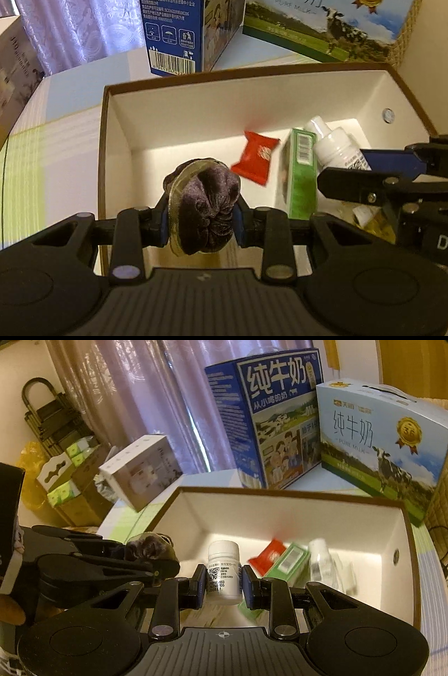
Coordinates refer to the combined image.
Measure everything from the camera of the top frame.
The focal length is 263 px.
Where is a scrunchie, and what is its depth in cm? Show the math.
Position in the image: (202, 210)
Opposite edges: (169, 209), (235, 203)
Size in pixels = √((235 - 169)² + (209 - 203)²) = 66 px
Real size ≈ 3.3 cm
Depth = focal length × real size / size in pixels = 263 × 3.3 / 66 = 13.2 cm
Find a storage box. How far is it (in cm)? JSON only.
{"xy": [403, 86], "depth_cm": 25.1}
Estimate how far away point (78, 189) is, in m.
0.294
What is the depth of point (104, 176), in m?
0.186
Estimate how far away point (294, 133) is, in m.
0.277
